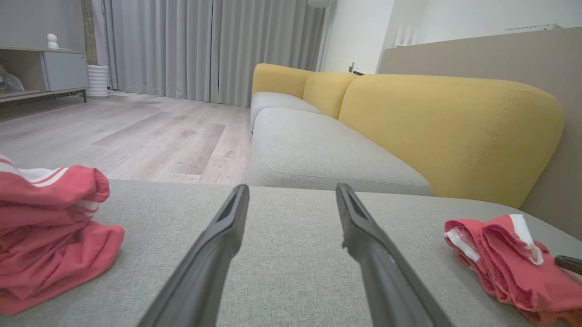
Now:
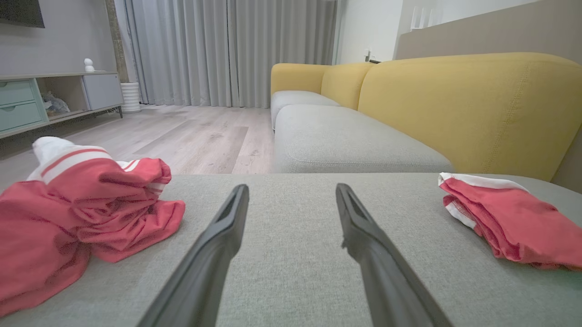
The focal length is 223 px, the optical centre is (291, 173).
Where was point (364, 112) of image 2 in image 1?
[345, 122]
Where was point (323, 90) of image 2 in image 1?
[305, 95]
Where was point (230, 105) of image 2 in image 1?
[208, 100]
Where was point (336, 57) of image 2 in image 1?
[320, 64]
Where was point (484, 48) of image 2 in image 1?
[464, 72]
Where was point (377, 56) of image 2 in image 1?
[360, 68]
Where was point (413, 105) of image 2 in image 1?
[394, 121]
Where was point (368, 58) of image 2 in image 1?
[352, 69]
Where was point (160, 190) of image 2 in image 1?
[92, 211]
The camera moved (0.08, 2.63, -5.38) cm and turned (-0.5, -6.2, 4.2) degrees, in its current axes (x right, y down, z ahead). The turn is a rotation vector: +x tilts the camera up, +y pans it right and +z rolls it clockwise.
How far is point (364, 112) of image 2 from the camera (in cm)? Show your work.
Match in image 1: (345, 122)
Lens distortion: small
With the camera's turn undone = (345, 122) rotated by (0.5, 6.2, -4.2) degrees = (367, 113)
Shift in x = 367 − 364 = 3 px, too small to triangulate
Estimated depth ≈ 152.5 cm
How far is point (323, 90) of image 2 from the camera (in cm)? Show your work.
Match in image 1: (305, 95)
Lens distortion: small
With the camera's turn undone = (305, 95) rotated by (0.5, 6.2, -4.2) degrees = (324, 90)
Shift in x = 324 − 323 = 1 px, too small to triangulate
Estimated depth ≈ 261.2 cm
